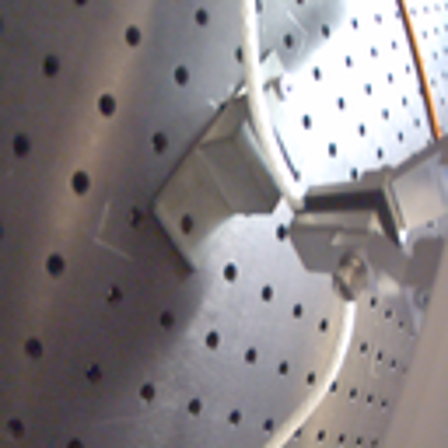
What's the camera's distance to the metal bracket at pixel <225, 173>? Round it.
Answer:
15cm.
